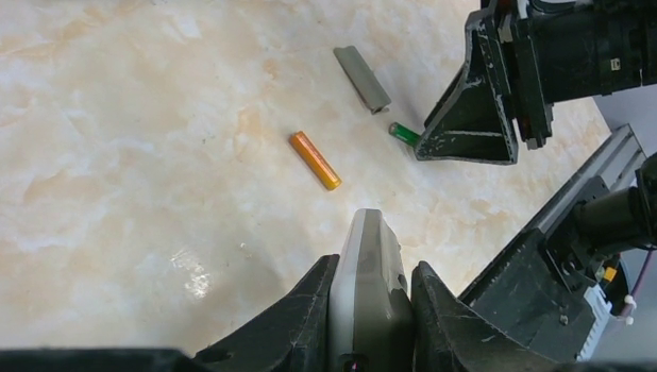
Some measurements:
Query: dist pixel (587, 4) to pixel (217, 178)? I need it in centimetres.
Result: About 23.9 cm.
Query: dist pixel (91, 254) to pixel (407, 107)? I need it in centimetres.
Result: About 26.1 cm.
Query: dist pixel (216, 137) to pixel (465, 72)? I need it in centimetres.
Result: About 15.7 cm.
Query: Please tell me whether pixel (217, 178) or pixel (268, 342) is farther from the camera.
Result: Pixel (217, 178).
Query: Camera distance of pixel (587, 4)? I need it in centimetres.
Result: About 26.3 cm.
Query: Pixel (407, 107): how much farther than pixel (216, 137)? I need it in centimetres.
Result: About 11.1 cm.
